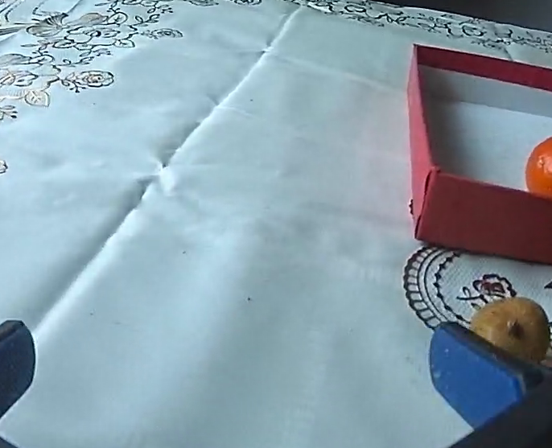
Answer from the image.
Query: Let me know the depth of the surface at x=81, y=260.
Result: About 223 millimetres
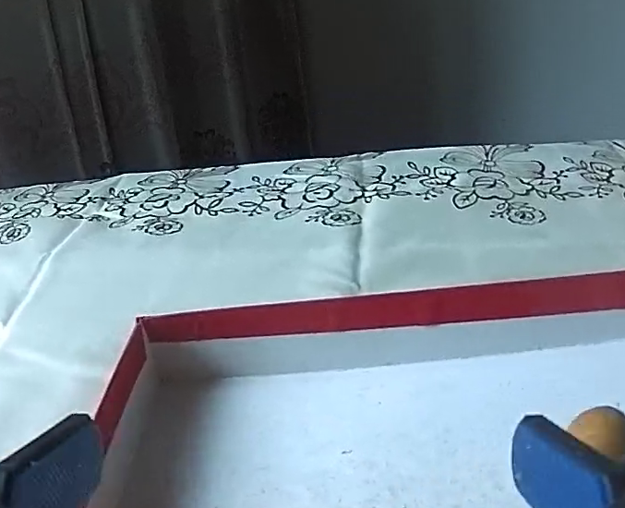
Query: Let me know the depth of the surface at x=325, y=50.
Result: About 1208 millimetres
